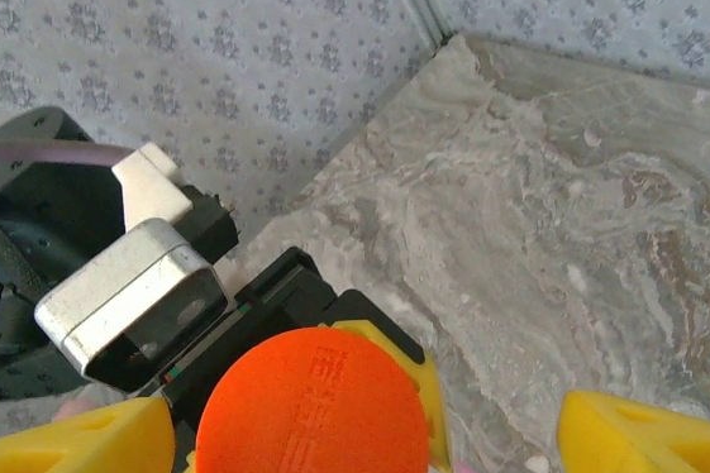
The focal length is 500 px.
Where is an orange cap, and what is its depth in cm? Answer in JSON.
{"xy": [311, 445], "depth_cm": 10.3}
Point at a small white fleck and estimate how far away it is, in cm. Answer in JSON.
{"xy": [537, 464], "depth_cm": 40.9}
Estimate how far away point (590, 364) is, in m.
0.43
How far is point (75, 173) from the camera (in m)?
0.19
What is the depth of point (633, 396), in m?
0.40
